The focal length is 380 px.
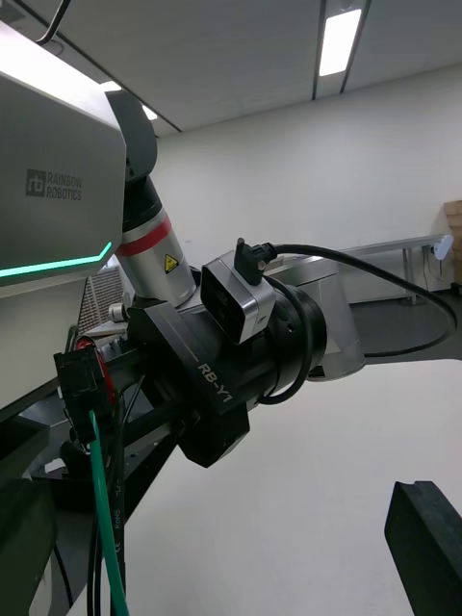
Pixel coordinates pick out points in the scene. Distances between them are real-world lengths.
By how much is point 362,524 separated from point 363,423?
0.304 m

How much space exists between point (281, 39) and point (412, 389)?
3.732 meters

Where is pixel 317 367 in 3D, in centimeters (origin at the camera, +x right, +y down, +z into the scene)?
(8.8, 5.6, 36.3)

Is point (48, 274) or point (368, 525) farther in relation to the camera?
point (368, 525)

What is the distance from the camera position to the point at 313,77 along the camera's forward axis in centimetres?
433.6

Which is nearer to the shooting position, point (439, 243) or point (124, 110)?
point (124, 110)

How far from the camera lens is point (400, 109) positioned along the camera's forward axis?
15.286ft

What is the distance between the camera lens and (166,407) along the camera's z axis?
9.40 inches

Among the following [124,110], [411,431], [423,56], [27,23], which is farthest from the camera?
[423,56]

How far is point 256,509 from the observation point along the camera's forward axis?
2.025ft

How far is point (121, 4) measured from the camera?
276.5 cm

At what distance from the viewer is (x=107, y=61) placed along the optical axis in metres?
3.477

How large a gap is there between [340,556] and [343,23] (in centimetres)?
415.8

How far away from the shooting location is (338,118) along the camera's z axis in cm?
488.8

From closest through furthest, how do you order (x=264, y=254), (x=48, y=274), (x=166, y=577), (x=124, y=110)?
(x=264, y=254), (x=48, y=274), (x=124, y=110), (x=166, y=577)

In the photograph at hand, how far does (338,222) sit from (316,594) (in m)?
5.034

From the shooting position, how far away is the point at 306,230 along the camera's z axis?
5.182 metres

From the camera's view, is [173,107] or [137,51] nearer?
[137,51]

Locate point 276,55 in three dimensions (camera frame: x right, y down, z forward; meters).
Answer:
(0.513, -2.550, 3.760)

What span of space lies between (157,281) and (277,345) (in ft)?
0.810

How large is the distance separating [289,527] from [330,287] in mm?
410

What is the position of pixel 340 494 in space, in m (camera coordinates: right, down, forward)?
(0.189, 0.305, 0.618)

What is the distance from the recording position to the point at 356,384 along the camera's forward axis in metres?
1.035
